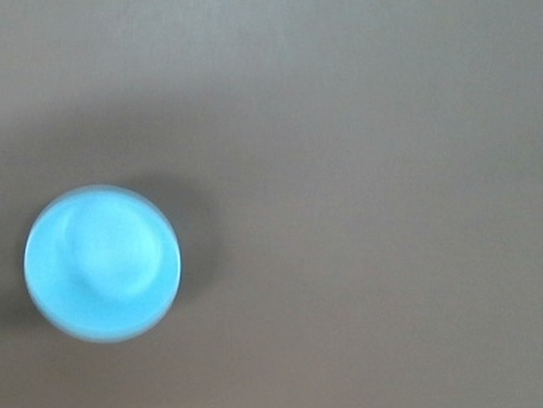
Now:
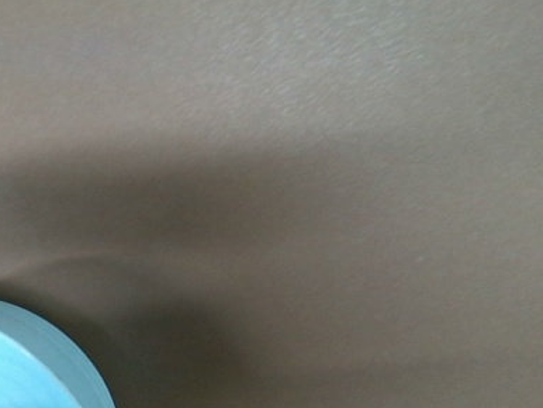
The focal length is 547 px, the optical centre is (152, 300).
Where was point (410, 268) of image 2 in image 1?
[277, 174]
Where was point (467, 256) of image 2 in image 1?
[297, 168]
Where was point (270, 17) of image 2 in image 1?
[221, 89]
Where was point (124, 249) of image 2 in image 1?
[172, 176]
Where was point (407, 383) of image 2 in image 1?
[281, 218]
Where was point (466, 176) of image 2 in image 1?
[293, 139]
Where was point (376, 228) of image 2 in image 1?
[264, 160]
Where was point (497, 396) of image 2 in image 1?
[313, 219]
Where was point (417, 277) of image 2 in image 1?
[280, 177]
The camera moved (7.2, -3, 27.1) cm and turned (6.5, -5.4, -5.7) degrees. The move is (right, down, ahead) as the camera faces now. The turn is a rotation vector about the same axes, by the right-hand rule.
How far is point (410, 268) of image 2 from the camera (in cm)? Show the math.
Same point in image 1: (277, 174)
Lens distortion: small
Without the rotation = (277, 174) rotated by (-6.5, 5.4, 5.7) degrees = (339, 251)
Parallax in x = 339 − 410 = -71 px
Pixels from centre = 339 − 152 = 187 px
Depth = (focal length × move right − pixels from centre × move ahead) / parallax = (547 × 7.2 − 187 × 27.1) / (-71) = (3938.4 − 5067.7) / (-71) = -1129.3 / (-71) = 15.9 cm
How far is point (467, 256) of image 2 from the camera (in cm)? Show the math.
Same point in image 1: (297, 168)
Lens distortion: small
Without the rotation = (297, 168) rotated by (-6.5, 5.4, 5.7) degrees = (360, 247)
Parallax in x = 360 − 467 = -107 px
Pixels from centre = 360 − 152 = 208 px
Depth = (focal length × move right − pixels from centre × move ahead) / parallax = (547 × 7.2 − 208 × 27.1) / (-107) = (3938.4 − 5636.8) / (-107) = -1698.4 / (-107) = 15.9 cm
